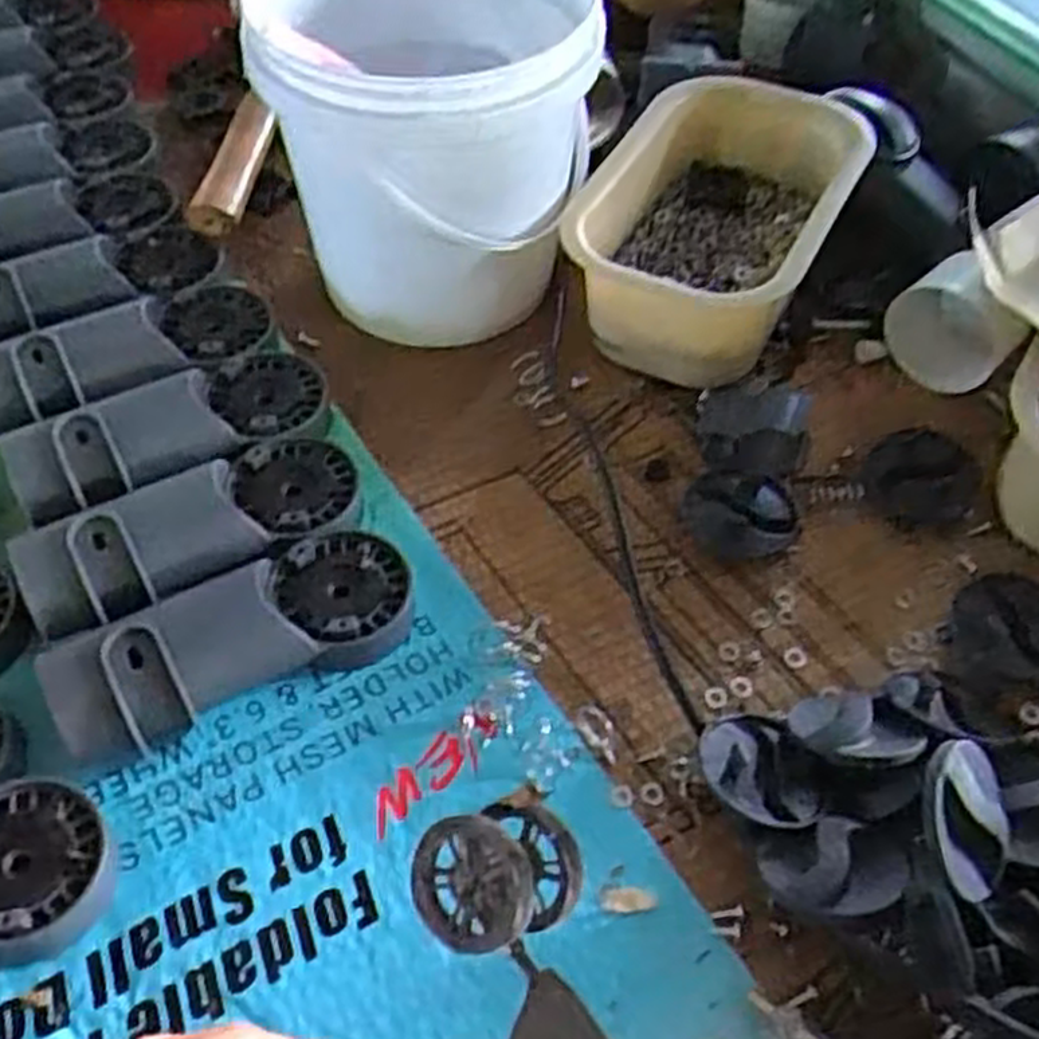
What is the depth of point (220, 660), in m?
0.46
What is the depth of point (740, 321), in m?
0.58
